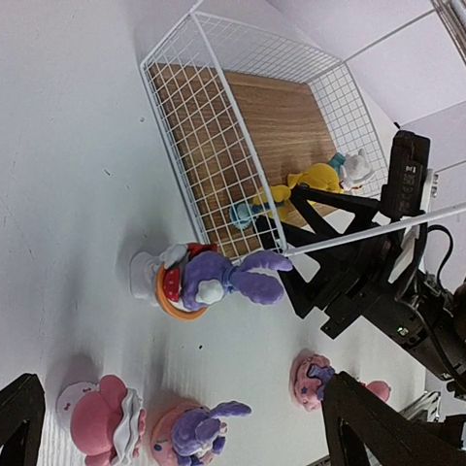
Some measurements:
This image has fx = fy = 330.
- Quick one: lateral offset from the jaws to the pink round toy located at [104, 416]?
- left: 42 mm
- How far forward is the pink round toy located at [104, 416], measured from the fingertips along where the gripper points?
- roughly 33 mm
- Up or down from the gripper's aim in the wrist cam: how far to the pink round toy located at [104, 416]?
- down: 68 mm
